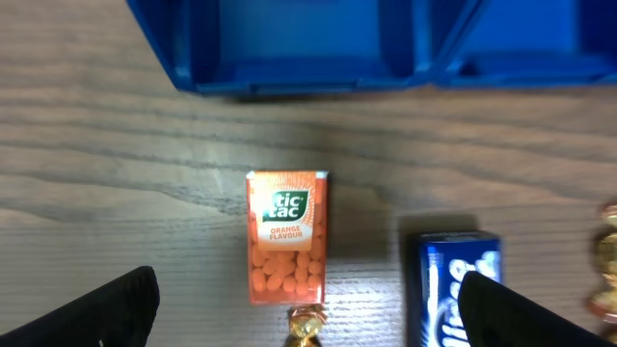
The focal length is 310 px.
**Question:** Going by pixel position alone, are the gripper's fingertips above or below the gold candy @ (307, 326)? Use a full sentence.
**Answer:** The gripper's fingertips appear above the gold candy @ (307, 326) in the photo.

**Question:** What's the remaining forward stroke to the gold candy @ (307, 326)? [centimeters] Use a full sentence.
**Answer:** Looking down the gripper's axis, the fingertips are behind the gold candy @ (307, 326) by 3.5 cm.

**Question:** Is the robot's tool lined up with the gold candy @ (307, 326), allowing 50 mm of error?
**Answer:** nope

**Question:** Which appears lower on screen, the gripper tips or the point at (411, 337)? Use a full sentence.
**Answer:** In the frame, the point at (411, 337) appears lower than the gripper tips.

